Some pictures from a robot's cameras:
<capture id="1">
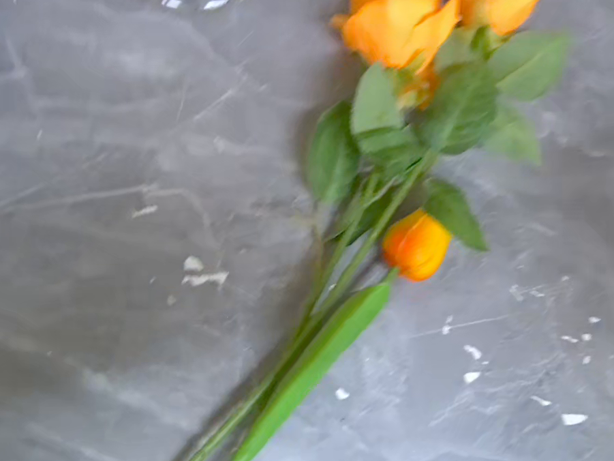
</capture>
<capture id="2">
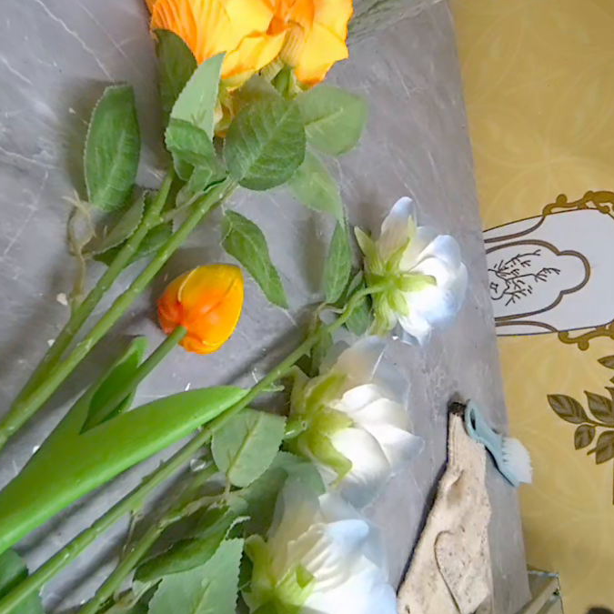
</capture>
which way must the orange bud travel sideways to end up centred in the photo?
right
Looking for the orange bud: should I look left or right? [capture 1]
right
